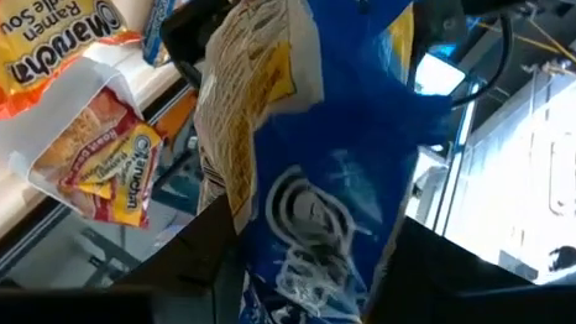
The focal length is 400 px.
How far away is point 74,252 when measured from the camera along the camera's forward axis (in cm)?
305.9

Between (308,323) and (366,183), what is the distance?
0.109ft

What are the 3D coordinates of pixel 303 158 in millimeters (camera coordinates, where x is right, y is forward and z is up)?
(3, 71, 1)

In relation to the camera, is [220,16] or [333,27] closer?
[333,27]

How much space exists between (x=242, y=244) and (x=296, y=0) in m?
0.05

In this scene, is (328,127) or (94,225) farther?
(94,225)

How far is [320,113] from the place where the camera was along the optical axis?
2.81 inches

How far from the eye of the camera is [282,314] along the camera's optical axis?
8.3 cm

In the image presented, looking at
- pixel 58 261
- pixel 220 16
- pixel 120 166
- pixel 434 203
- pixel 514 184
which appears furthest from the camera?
pixel 434 203

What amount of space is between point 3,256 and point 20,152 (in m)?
0.21

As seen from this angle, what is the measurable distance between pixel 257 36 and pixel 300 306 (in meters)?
0.06

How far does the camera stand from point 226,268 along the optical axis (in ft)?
0.21

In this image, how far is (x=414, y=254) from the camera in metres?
0.07

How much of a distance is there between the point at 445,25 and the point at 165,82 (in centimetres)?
52.5

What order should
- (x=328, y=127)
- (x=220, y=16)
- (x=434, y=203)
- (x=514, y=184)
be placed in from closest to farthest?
(x=328, y=127)
(x=220, y=16)
(x=514, y=184)
(x=434, y=203)

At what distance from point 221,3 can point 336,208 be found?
0.569 feet

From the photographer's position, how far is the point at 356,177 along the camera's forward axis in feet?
0.23

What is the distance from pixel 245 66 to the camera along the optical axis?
83 mm

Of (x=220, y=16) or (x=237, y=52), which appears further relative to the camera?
(x=220, y=16)

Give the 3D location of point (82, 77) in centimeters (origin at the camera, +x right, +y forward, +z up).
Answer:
(-18.3, 34.1, 7.5)

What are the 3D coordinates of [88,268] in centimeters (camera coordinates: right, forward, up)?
(-168.6, 333.3, -90.1)

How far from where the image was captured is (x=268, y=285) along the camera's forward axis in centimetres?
8.1

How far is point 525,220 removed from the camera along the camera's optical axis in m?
3.73
